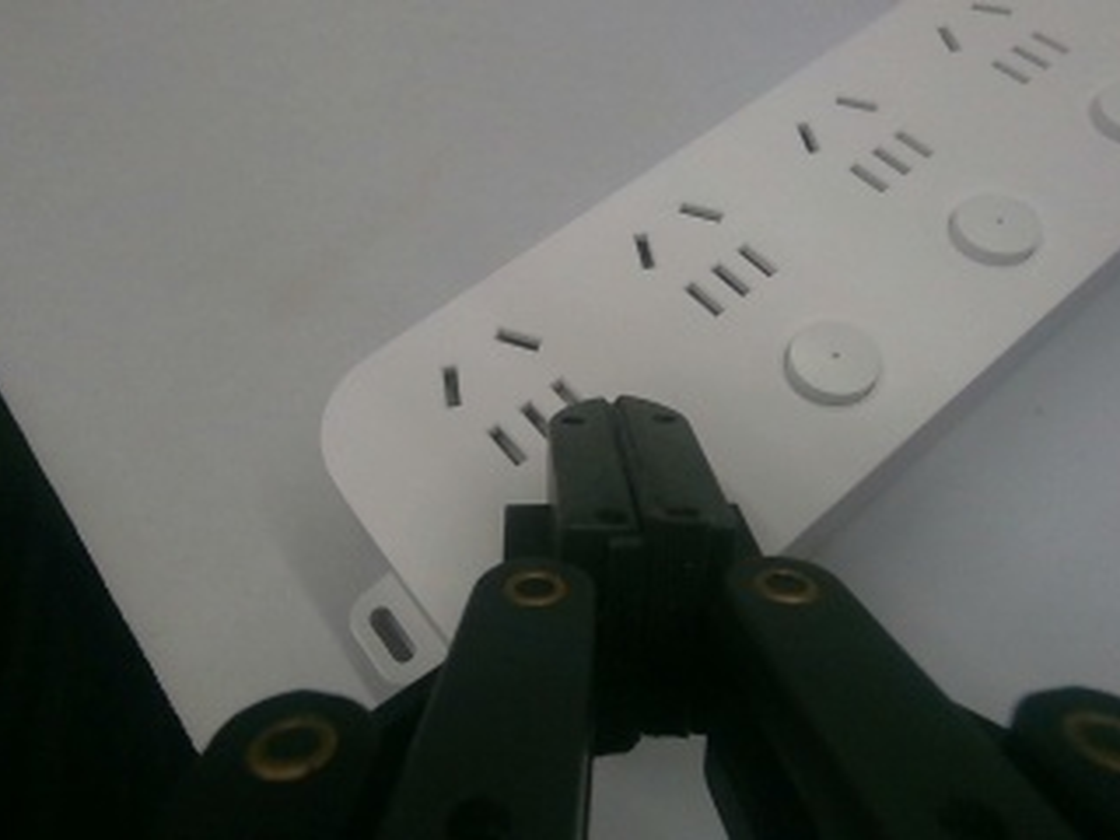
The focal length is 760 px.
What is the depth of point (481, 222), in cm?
17.8
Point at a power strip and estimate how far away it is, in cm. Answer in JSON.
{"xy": [799, 288], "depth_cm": 12.8}
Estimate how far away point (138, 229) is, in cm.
18.2
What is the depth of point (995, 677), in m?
0.128
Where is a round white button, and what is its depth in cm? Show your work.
Location: (831, 351)
Edge pixels: (785, 364), (880, 364)
Size in pixels = 880 - 785 = 95 px
Actual size ≈ 1.5 cm
Depth = focal length * actual size / size in pixels = 760 * 1.5 / 95 = 12.0 cm
